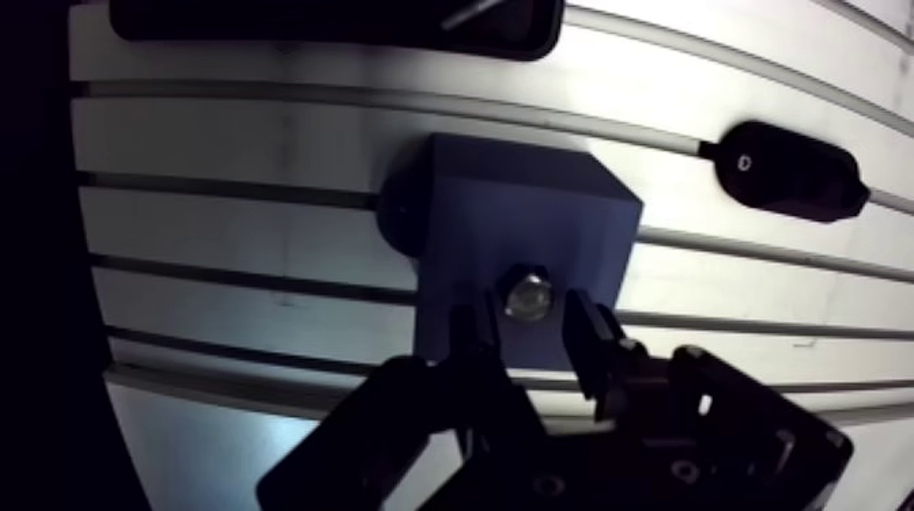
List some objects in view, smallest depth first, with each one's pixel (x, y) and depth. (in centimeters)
blue box: [495, 207]; 17.1 cm
metal bolt: [527, 292]; 17.6 cm

